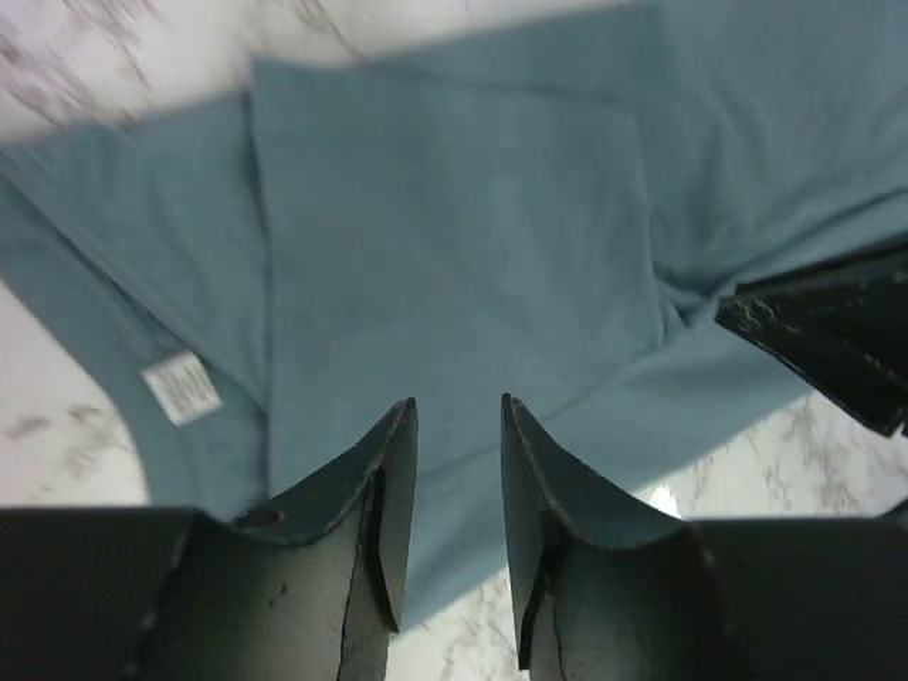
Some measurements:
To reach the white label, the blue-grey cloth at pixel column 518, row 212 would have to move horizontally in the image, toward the left.
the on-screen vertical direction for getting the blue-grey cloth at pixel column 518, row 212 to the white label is down
